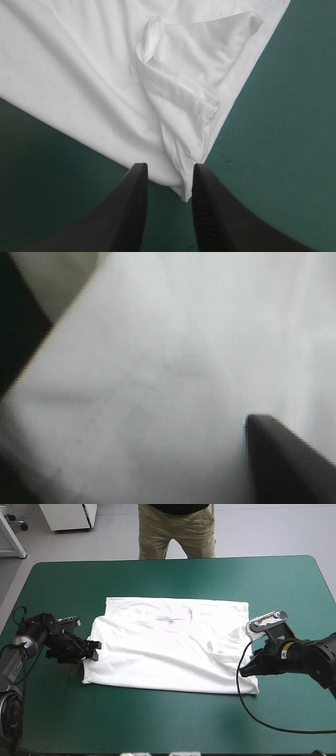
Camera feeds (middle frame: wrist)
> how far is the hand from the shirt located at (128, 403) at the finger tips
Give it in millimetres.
27 mm.
